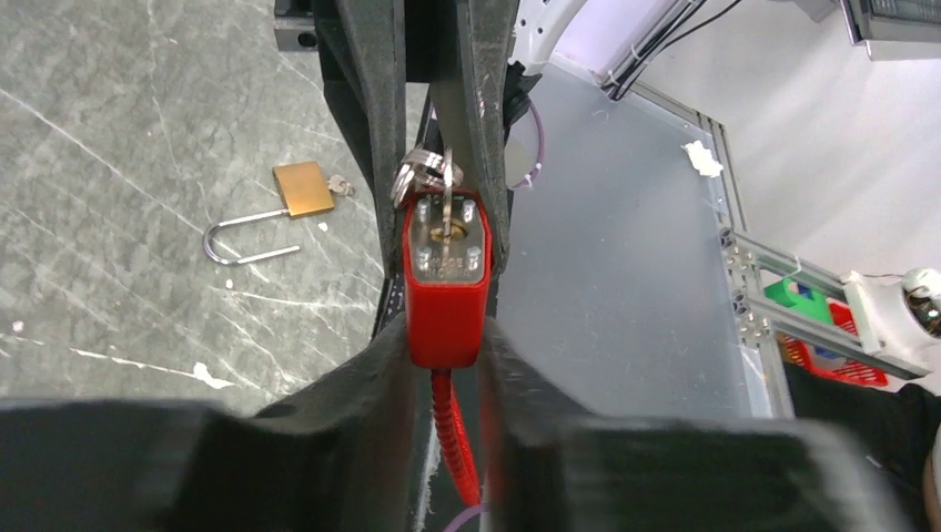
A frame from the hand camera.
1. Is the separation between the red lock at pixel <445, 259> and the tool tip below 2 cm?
No
